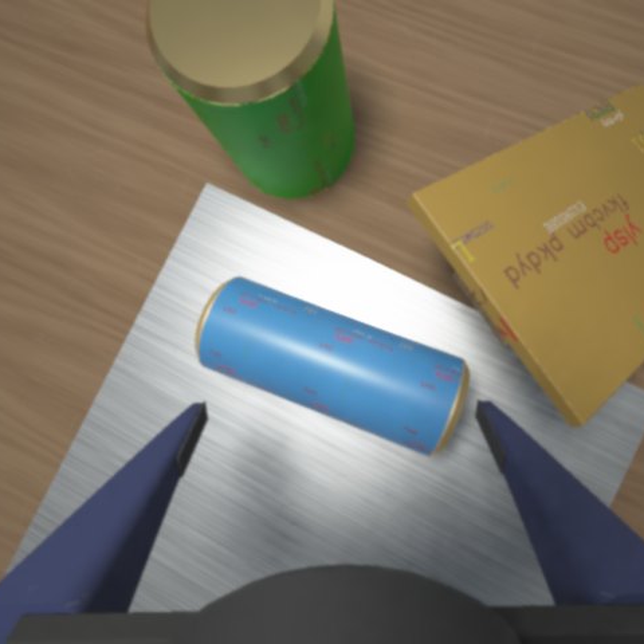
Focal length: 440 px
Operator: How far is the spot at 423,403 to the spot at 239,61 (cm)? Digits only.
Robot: 15.8
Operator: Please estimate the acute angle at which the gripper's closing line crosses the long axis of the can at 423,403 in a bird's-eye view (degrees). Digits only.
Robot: 21
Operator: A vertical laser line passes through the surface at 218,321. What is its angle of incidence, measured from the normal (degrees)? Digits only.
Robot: 2
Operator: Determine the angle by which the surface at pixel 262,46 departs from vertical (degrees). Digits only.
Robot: 90
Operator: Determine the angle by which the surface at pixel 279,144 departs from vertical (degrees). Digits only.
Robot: 0
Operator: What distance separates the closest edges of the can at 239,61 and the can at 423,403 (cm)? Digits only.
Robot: 5.4
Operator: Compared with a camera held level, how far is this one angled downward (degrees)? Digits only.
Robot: 80
